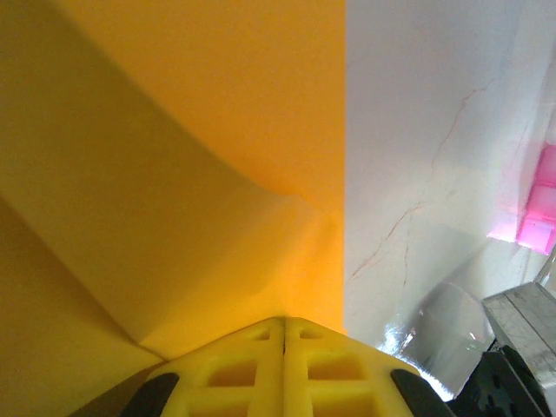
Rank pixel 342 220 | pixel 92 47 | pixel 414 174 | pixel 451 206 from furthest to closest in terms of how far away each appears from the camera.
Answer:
pixel 451 206
pixel 414 174
pixel 342 220
pixel 92 47

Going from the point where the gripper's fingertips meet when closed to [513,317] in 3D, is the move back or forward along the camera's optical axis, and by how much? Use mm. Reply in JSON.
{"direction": "forward", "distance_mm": 39}

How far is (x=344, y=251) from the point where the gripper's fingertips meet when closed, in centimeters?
3.1

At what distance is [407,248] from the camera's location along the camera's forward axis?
0.14m

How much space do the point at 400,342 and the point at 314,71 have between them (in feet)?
0.46

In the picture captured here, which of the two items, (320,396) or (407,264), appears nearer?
(320,396)

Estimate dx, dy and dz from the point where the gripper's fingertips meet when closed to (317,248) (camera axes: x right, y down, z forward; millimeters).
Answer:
(9, -24, 0)

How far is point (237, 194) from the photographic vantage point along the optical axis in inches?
2.68

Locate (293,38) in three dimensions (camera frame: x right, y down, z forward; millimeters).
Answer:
(3, -34, 69)

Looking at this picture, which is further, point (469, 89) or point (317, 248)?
point (469, 89)

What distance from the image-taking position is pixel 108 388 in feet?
0.20

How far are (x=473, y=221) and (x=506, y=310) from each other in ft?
0.21

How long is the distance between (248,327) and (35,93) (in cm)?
6.4

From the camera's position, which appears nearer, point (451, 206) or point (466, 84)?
point (466, 84)

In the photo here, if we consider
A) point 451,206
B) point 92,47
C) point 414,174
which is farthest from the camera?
point 451,206

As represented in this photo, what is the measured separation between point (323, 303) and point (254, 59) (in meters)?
0.07

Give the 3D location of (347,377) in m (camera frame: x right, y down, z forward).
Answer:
(0.015, 0.036, 0.072)

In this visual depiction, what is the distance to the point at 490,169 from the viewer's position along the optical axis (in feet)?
0.60

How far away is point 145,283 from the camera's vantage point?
2.37 inches

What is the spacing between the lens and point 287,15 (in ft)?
0.22

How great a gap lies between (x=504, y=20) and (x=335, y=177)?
11.4 cm

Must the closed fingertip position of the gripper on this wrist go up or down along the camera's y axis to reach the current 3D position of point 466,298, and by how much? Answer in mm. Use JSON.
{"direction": "down", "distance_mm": 27}

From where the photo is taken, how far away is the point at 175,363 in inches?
2.67

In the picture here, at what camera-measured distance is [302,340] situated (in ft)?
0.25

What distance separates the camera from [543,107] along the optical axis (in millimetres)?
222

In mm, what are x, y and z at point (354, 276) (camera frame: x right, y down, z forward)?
(25, 23, 115)

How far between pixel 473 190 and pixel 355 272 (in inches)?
3.97
